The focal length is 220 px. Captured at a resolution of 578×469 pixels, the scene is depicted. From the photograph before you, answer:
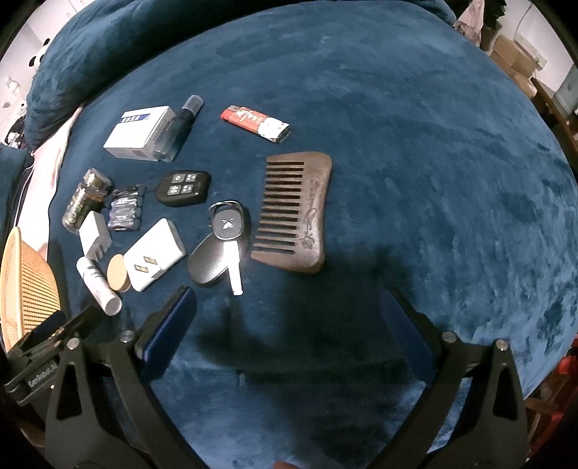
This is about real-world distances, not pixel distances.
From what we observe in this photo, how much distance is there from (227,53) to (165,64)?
176 mm

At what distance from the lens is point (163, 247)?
0.171m

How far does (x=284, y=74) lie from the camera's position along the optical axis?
0.751 feet

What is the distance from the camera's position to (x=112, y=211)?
20.1 cm

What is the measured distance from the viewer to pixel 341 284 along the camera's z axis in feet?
0.481

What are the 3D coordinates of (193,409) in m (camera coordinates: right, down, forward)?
(-0.081, 0.157, 0.133)

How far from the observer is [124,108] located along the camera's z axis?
11.83 inches

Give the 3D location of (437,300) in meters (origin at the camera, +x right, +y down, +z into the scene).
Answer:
(0.107, 0.050, 0.125)

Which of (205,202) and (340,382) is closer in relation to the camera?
(340,382)

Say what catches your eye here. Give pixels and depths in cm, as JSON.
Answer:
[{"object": "black remote", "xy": [184, 188], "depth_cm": 18.3}, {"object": "wooden comb", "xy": [300, 213], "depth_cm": 16.1}]

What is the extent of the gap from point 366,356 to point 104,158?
429mm

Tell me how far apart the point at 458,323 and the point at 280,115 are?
0.242 metres

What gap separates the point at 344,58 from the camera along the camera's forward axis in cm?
22.5

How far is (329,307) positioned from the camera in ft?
0.471

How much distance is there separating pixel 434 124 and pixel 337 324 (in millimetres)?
206

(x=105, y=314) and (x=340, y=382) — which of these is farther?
(x=105, y=314)

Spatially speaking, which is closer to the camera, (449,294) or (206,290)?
(449,294)

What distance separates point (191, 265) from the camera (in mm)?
166
